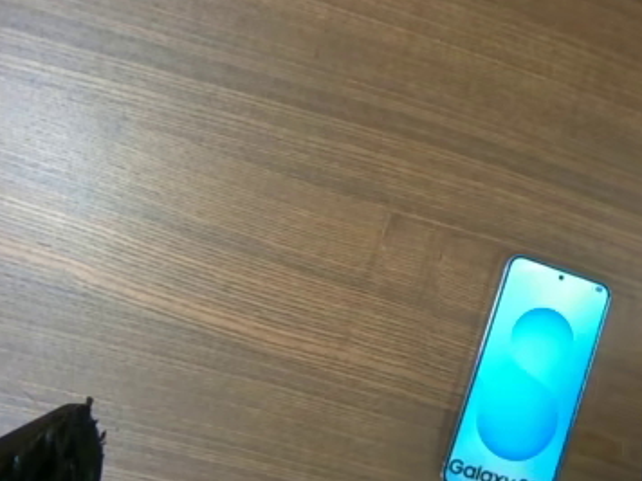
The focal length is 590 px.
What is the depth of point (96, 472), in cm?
9.6
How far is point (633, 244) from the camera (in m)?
0.382
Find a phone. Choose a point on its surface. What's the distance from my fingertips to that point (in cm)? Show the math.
Where the fingertips would meet: at (377, 440), depth ≈ 9.5 cm
Phone: at (549, 312), depth ≈ 36.2 cm
Forward = object depth − fingertip depth = 36.2 − 9.5 = 26.7 cm
Right of the fingertips ≈ 10.4 cm
Down from the fingertips ≈ 1.5 cm
Straight-line distance = √(forward² + right² + down²) = √(26.7² + 10.4² + 1.5²) = 28.7 cm
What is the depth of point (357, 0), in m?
0.365
